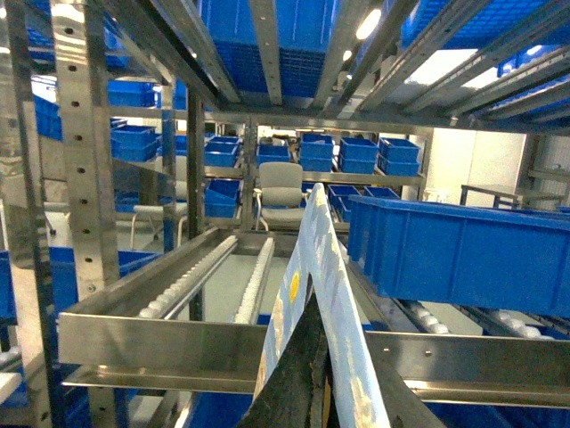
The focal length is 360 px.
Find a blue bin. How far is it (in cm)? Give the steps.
Location: (442, 253)
Edges: (455, 303), (466, 207)
Apparent span = √((466 - 455)² + (303 - 207)²) = 97 px
Physical span ≈ 17.4 cm
Depth = focal length · physical span / apparent span = 360 · 17.4 / 97 = 64.6 cm
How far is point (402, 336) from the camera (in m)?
0.489
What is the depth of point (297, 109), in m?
1.296
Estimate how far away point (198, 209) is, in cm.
124.0
